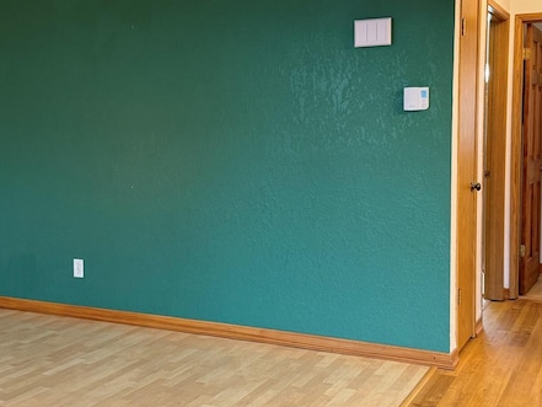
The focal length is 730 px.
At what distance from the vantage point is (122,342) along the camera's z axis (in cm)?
414

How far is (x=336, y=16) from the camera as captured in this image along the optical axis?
3.74 meters

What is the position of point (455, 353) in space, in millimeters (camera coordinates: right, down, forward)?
(941, 764, 3719)

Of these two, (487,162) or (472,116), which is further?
(487,162)

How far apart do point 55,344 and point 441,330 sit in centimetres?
211

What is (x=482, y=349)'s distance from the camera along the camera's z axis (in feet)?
13.0

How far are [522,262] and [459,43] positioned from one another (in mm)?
2279

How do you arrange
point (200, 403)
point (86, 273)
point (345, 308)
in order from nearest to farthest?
point (200, 403) → point (345, 308) → point (86, 273)

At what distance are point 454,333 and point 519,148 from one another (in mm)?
1910

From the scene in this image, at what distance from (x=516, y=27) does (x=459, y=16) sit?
1.63 metres

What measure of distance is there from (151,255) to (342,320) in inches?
49.3

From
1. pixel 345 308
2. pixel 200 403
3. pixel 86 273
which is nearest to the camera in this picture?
pixel 200 403

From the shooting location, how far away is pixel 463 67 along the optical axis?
375 centimetres

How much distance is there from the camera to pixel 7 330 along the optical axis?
4.42 metres

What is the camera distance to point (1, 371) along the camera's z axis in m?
3.68

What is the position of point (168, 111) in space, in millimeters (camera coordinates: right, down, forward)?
(-599, -543, 4262)

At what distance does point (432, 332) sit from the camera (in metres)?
3.69

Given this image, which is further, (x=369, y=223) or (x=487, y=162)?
(x=487, y=162)

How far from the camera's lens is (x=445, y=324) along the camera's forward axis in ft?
12.0

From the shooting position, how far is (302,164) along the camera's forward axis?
12.9 feet

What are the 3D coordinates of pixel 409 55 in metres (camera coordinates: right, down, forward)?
(0.70, -0.74, 3.59)

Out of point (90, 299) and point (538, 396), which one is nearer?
point (538, 396)

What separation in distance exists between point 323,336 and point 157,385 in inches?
37.6
